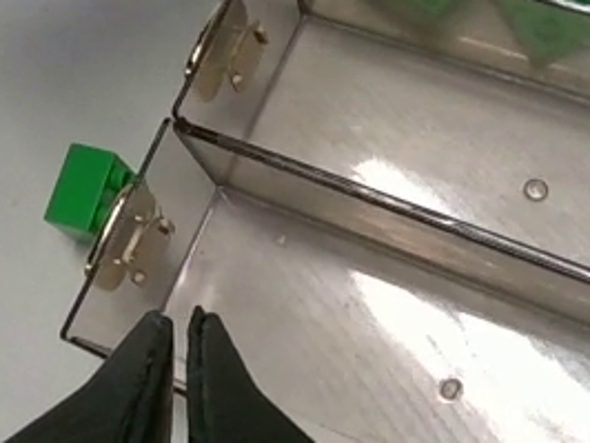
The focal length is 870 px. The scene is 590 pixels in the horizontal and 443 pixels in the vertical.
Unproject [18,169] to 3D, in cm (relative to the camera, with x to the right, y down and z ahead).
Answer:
(-11.6, -2.2, 35.8)

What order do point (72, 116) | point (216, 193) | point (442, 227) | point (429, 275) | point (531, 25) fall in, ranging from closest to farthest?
point (442, 227) < point (531, 25) < point (429, 275) < point (216, 193) < point (72, 116)

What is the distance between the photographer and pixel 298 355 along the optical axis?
31.7 cm

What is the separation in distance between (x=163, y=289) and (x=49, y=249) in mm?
56

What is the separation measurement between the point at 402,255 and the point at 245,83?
8.6cm

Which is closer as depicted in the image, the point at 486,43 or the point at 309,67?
the point at 486,43

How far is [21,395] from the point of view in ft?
1.079

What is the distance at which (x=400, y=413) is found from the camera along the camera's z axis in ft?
1.002

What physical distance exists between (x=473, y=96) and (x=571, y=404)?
4.62 inches

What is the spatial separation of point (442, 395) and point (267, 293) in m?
0.073

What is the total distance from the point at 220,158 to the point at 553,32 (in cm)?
11.7

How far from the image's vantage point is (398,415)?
0.305 metres

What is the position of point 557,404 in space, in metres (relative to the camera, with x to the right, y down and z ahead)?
(0.088, 0.062, 0.299)

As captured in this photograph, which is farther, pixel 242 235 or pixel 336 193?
pixel 242 235

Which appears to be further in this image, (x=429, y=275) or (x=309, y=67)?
(x=309, y=67)

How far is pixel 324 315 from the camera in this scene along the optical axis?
0.320 meters

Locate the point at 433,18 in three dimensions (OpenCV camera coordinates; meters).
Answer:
(0.049, -0.072, 0.316)

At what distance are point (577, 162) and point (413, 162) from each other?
0.058 m

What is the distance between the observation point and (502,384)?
30.3 cm

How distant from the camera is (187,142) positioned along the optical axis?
0.949 feet

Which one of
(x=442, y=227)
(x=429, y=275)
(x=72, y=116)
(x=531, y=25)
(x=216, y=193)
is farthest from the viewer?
(x=72, y=116)

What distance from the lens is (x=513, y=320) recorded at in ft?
1.013

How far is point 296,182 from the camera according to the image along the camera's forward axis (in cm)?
28.4
